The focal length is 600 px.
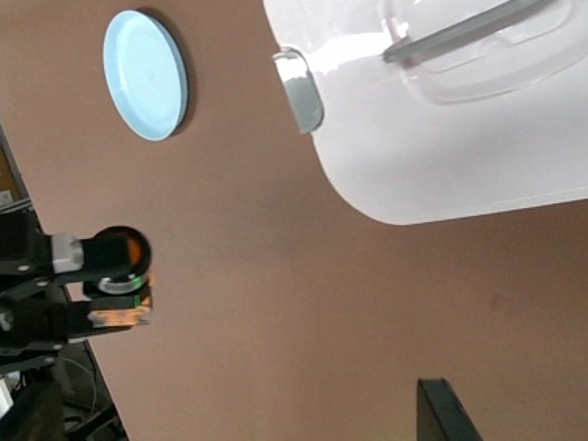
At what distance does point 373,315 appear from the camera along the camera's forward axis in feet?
2.325

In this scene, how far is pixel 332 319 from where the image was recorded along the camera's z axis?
0.758 meters

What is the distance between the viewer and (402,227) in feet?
2.066

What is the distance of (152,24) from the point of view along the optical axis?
0.766m

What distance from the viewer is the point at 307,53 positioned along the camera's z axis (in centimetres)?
42.8

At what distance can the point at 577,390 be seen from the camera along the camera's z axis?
562mm

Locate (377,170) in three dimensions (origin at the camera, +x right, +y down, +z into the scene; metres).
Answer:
(0.059, -0.036, 0.426)

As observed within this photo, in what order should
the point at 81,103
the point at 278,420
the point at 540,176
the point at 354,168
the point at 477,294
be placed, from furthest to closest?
the point at 81,103
the point at 278,420
the point at 477,294
the point at 354,168
the point at 540,176

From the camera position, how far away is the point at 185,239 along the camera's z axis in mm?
927

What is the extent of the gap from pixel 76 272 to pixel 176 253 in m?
0.572

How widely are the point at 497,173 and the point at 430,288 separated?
285 mm

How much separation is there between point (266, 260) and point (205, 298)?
0.614ft

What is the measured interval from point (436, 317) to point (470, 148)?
31.0cm

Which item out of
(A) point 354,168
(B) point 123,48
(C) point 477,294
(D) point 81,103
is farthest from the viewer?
(D) point 81,103

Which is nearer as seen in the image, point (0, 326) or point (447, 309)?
point (0, 326)

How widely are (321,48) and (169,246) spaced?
0.609m

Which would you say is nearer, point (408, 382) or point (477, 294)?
point (477, 294)

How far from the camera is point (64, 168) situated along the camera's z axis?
1.134 m

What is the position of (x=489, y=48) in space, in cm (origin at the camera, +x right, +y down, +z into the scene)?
(11.3, -9.9, 34.3)

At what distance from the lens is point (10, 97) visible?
1198 millimetres

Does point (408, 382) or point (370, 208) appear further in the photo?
point (408, 382)

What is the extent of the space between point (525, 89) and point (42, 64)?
940 mm

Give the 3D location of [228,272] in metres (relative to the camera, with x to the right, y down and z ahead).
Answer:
(-0.095, 0.074, 0.878)
